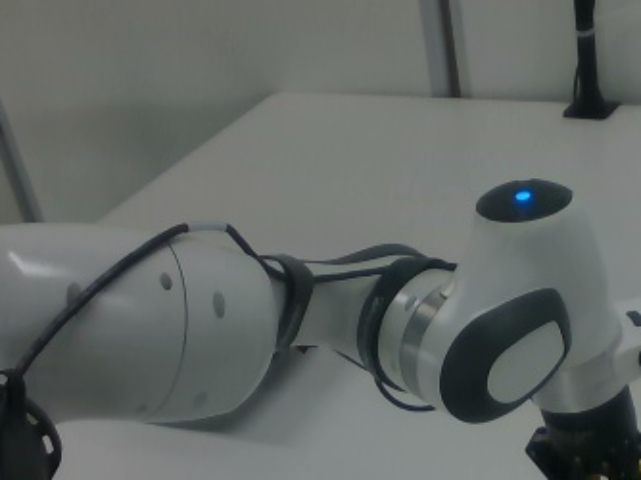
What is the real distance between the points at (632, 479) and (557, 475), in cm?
6.7
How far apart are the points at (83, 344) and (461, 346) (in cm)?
27.4
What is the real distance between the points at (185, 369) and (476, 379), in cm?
23.0
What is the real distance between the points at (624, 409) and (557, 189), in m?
0.203
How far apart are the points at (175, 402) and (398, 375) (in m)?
0.226
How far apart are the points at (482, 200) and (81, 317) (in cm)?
33.2
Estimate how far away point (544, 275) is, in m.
0.810
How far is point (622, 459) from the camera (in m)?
0.959
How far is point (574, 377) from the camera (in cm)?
87.4
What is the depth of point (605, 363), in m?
0.877
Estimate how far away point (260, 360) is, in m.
0.662
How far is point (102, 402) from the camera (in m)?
0.619
